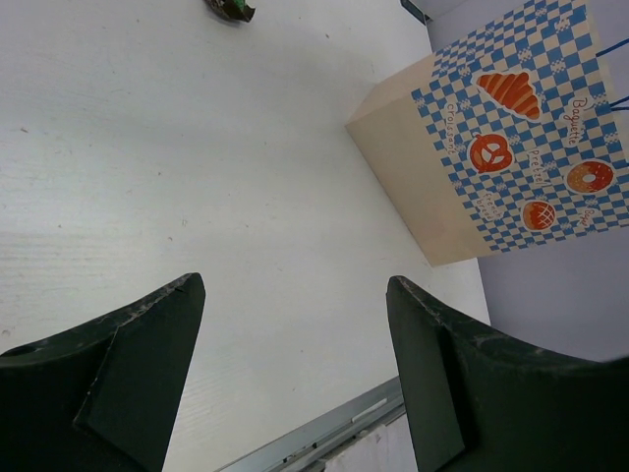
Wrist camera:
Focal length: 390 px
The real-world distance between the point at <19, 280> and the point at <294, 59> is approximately 385 millimetres.
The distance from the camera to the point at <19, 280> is 238 millimetres.
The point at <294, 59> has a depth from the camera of 480 millimetres.
